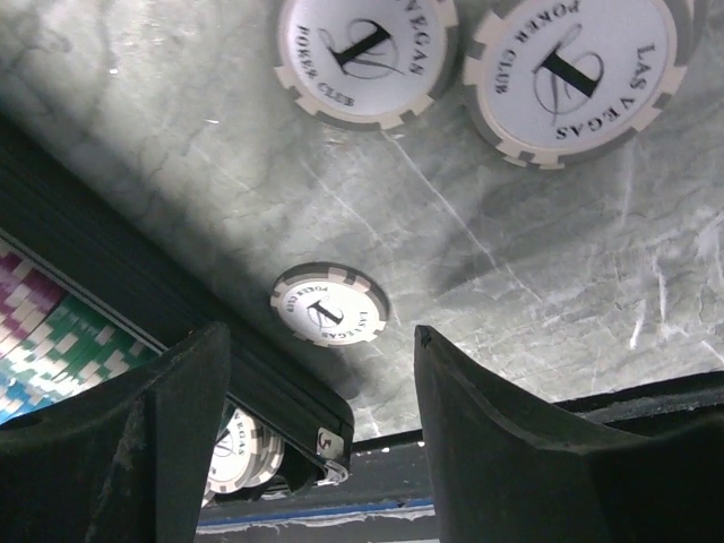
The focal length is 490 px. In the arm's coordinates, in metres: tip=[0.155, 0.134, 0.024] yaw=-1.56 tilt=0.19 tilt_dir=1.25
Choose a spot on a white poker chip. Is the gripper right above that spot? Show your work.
White poker chip: pixel (364, 51)
Going straight down, the gripper lands at: (330, 292)
Offset right in the picture ≈ 0.009 m
Offset up in the picture ≈ 0.077 m
Picture right, in the arm's axes = (cos(yaw), sin(yaw)) = (cos(-1.56), sin(-1.56)) = (0.011, -1.000)
Picture up, in the arm's axes = (-sin(yaw), cos(yaw)) = (1.000, 0.011)
Move = offset right · picture right + offset up · picture up = 0.009 · (0.011, -1.000) + 0.077 · (1.000, 0.011) = (0.077, -0.008) m
Goal = tip + move = (0.155, 0.134) + (0.077, -0.008) = (0.232, 0.126) m
Length of the move = √(0.077² + (-0.008)²) = 0.077 m
Lined up (within 0.02 m)? 0.077 ≥ 0.02, so no
